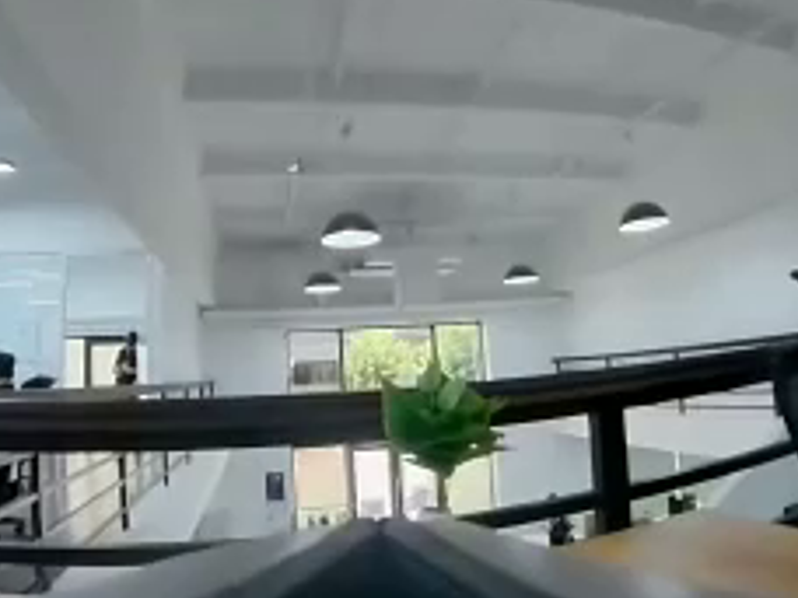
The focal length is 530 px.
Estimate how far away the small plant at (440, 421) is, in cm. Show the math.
Real size ≈ 12.0 cm
Edges: (392, 385), (482, 453)
Size in pixels = √((482 − 392)² + (453 − 385)²) = 113 px
Depth = focal length × real size ÷ size in pixels = 530 × 12.0 ÷ 113 = 56.3 cm
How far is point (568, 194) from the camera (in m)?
6.442
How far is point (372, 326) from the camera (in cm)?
624.3
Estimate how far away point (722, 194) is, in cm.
489.5
